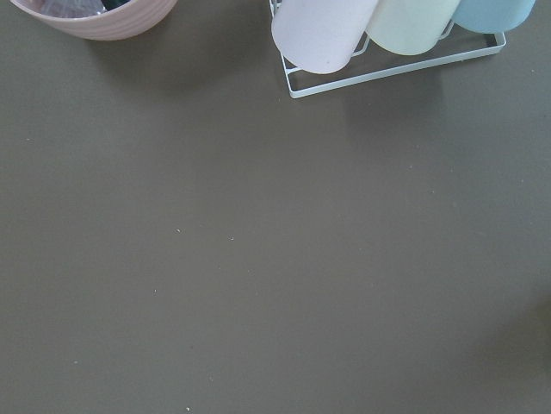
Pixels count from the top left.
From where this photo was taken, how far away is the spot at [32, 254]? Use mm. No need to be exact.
429 mm
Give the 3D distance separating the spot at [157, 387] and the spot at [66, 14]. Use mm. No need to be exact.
397 mm
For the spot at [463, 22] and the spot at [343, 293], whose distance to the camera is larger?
The spot at [343, 293]
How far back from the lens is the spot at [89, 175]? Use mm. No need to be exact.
437 mm
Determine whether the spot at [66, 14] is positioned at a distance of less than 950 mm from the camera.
Yes
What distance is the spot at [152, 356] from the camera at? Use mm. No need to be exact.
405 mm
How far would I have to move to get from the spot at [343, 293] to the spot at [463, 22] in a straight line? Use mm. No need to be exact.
266 mm
